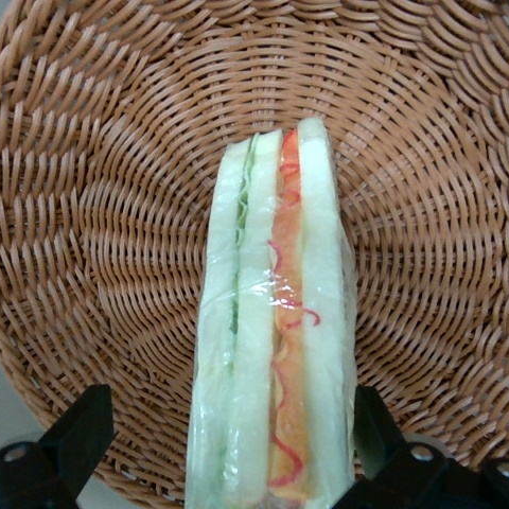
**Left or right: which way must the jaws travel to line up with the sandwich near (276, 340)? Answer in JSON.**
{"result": "right"}

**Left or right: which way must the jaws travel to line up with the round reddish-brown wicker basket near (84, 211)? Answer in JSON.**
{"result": "left"}

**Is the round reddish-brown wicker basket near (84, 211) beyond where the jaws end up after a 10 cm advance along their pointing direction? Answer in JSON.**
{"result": false}

